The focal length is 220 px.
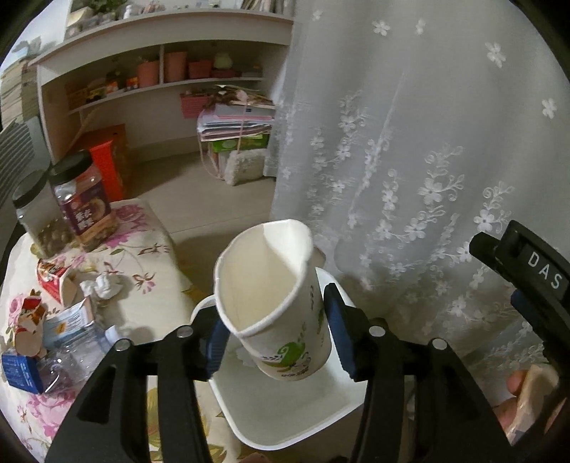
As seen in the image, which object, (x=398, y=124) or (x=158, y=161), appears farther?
(x=158, y=161)

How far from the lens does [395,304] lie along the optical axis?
471 mm

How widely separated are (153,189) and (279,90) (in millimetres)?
702

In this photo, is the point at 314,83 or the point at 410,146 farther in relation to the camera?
the point at 314,83

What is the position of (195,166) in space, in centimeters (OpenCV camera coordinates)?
(-43.8, -35.5, 102.6)

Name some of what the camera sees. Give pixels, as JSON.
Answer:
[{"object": "white bin", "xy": [249, 424]}, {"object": "tilted paper cup", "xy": [274, 306]}]

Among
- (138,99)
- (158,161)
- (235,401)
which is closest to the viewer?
(235,401)

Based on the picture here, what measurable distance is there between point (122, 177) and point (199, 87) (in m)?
0.592

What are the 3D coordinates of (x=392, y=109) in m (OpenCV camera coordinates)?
(0.195, -0.220, 0.300)

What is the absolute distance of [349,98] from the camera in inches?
14.87

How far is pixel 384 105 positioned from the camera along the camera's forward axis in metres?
0.324

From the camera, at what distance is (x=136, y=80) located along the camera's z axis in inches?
24.61

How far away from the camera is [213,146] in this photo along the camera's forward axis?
0.817 metres

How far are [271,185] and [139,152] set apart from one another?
2.545 feet

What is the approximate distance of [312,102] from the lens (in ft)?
1.333

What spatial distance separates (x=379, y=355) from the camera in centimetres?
6.2

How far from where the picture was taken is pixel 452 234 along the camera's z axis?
0.304m

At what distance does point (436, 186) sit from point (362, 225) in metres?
0.182
